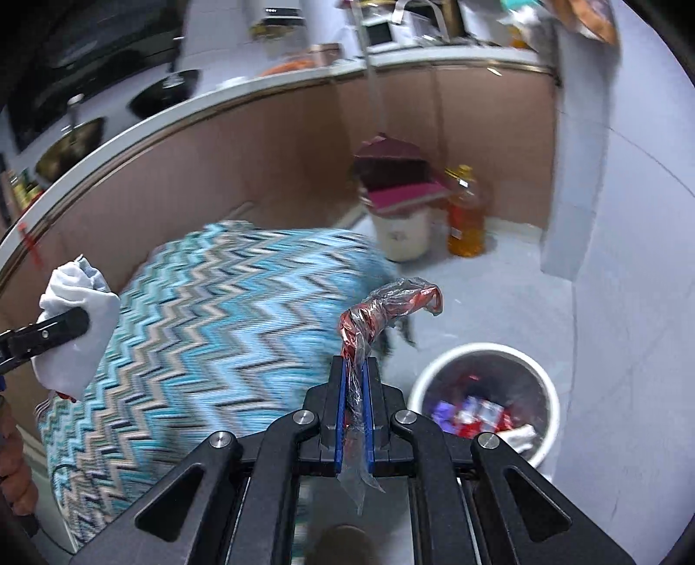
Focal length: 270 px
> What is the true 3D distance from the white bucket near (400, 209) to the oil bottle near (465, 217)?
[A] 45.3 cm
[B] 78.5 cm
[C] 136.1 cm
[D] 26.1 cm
[D] 26.1 cm
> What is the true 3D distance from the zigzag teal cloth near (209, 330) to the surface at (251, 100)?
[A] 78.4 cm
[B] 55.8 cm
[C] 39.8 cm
[A] 78.4 cm
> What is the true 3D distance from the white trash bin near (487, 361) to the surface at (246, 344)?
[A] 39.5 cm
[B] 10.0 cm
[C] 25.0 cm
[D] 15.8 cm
[A] 39.5 cm
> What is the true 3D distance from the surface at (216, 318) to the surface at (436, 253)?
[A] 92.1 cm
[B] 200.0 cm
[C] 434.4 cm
[A] 92.1 cm
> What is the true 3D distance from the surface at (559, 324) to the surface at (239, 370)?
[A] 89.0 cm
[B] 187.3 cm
[A] 89.0 cm
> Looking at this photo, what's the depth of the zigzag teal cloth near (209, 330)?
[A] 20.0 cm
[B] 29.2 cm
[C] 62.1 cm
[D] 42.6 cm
[B] 29.2 cm
